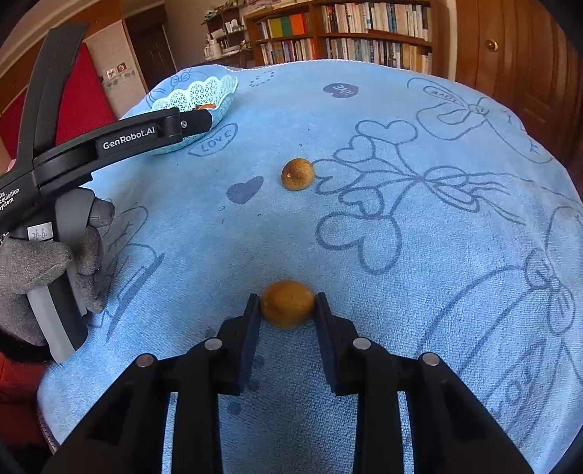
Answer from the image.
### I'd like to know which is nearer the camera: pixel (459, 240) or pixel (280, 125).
pixel (459, 240)

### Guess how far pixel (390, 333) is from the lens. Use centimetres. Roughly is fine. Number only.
11

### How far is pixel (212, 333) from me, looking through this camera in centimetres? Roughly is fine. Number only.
13

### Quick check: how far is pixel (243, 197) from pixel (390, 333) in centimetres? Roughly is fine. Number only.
16

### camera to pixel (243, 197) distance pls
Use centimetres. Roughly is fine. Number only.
20

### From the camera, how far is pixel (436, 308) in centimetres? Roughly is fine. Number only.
11

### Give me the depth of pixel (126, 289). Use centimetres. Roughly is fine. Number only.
15

